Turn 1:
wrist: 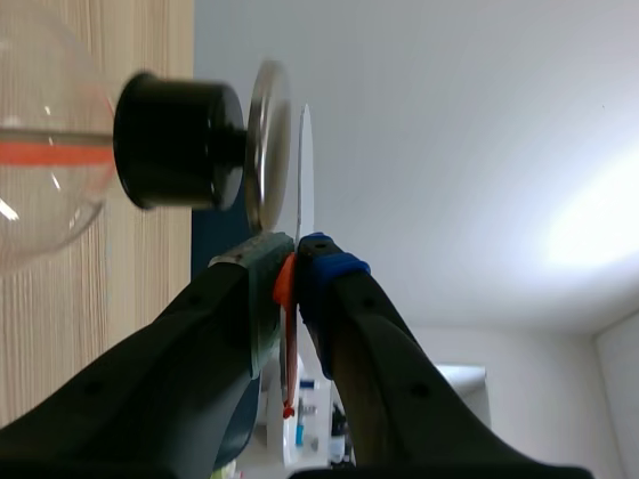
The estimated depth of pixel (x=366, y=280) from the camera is 10.0cm.
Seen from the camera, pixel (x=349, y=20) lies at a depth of 94.7cm.
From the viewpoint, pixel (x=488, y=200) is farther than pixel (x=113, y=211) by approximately 118.1cm.
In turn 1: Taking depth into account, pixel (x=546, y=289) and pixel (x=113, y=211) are 223.6cm apart.
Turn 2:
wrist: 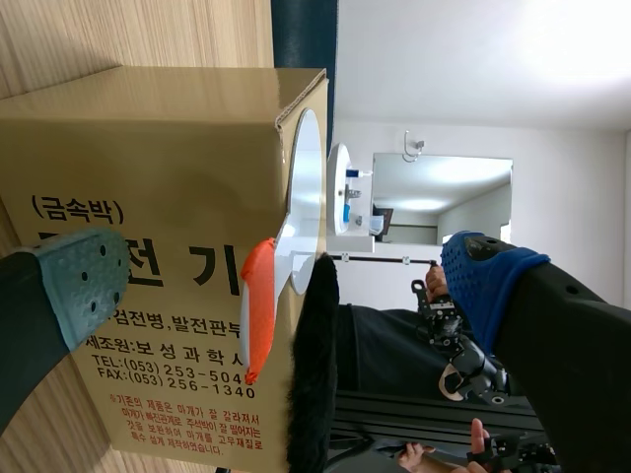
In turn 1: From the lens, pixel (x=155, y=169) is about 11.8cm away.
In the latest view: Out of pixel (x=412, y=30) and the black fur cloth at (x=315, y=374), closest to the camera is the black fur cloth at (x=315, y=374).
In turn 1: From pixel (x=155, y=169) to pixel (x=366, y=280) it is 6.2cm.
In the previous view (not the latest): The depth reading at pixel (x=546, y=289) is 216.0cm.
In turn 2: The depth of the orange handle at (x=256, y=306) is 9.8cm.
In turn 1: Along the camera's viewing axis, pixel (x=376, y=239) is 180.1cm out.
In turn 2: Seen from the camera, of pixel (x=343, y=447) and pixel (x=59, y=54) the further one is pixel (x=343, y=447).
